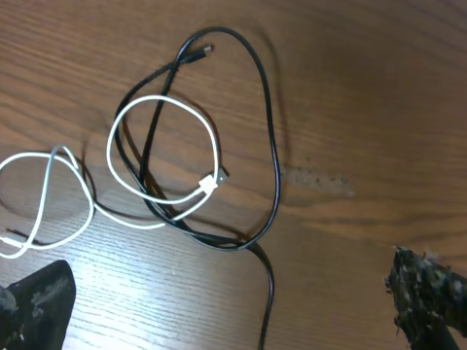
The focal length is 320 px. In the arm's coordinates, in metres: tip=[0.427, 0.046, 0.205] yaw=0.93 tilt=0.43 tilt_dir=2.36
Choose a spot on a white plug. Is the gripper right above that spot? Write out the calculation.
White plug: at (209, 182)
Where the gripper would land: (209, 209)
Gap right in the image: about 0.000 m
Gap up in the image: about 0.026 m
Image right, in the arm's axes = (cos(yaw), sin(yaw)) = (cos(0.93), sin(0.93)) = (0.598, 0.802)
Image up, in the arm's axes = (-sin(yaw), cos(yaw)) = (-0.802, 0.598)
Move = gap right * image right + gap up * image up = 0.000 * (0.598, 0.802) + 0.026 * (-0.802, 0.598) = (-0.021, 0.016) m
Target = tip + move = (0.427, 0.046) + (-0.021, 0.016) = (0.406, 0.062) m
Length of the move = sqrt((-0.021)^2 + 0.016^2) = 0.026 m
Lined up (within 0.02 m)? 0.026 >= 0.02, so no
